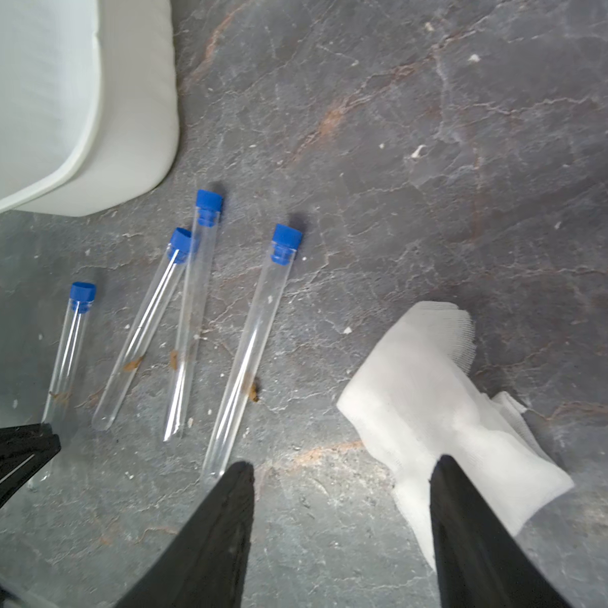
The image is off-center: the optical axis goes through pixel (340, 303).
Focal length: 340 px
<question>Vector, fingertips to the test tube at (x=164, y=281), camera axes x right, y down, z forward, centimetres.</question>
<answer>-12.6, -5.9, 15.2</answer>
